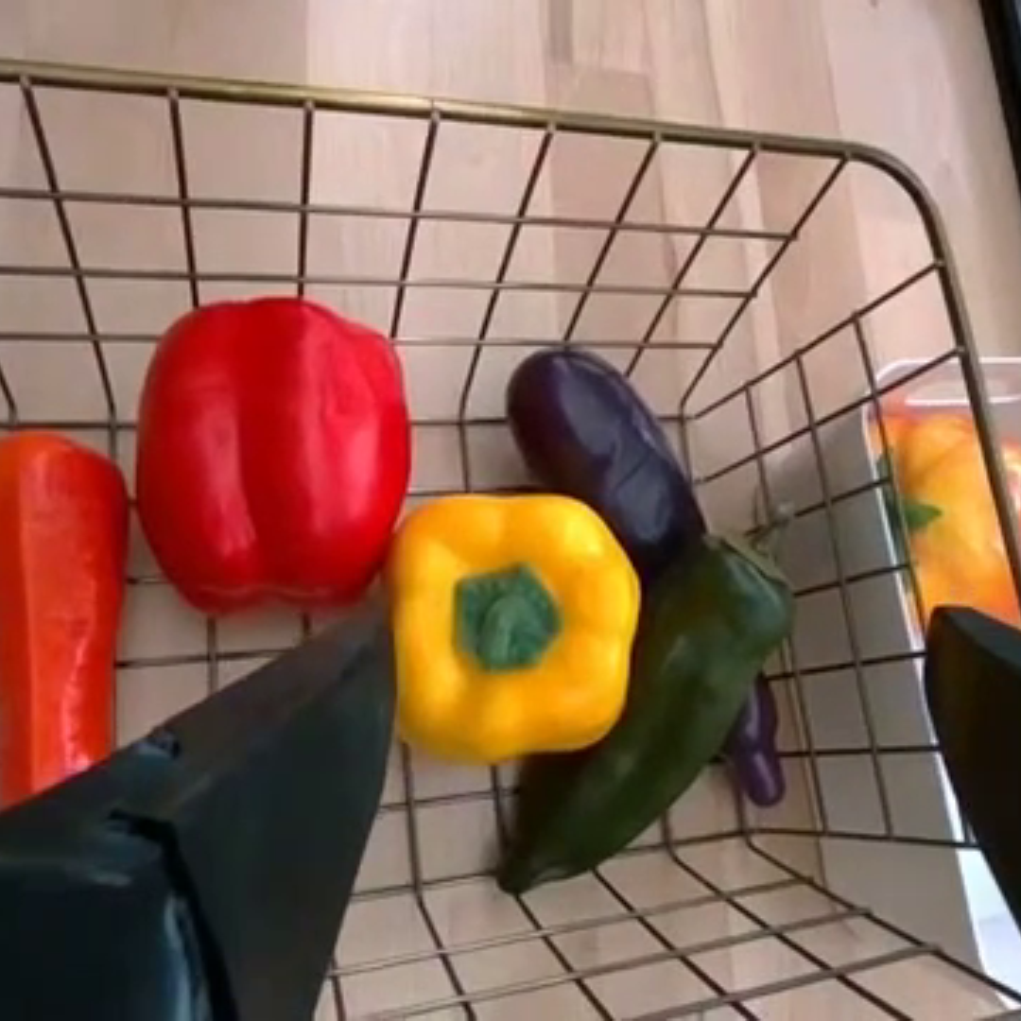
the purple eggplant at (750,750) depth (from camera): 29.9cm
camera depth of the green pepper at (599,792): 26.5cm
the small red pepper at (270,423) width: 6.9cm
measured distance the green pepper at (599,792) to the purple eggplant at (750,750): 6.1cm
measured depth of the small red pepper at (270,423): 23.5cm
